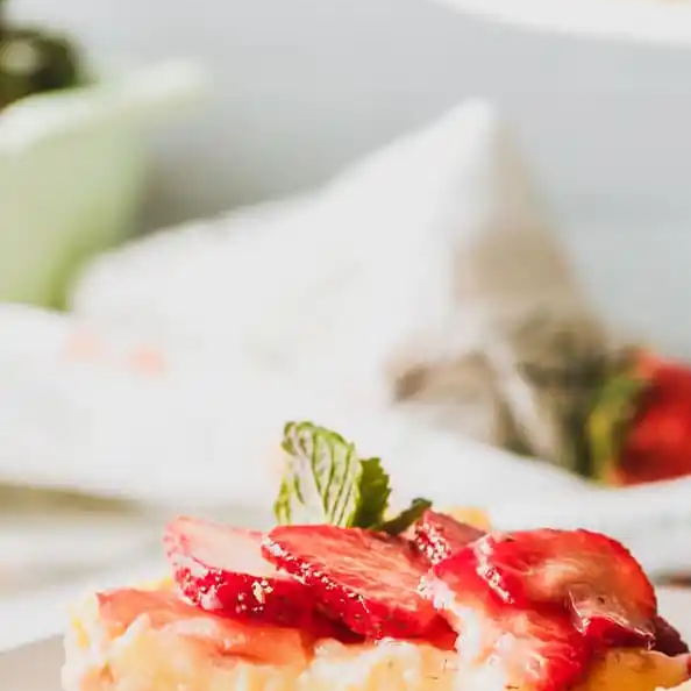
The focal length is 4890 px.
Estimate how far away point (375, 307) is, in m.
1.068
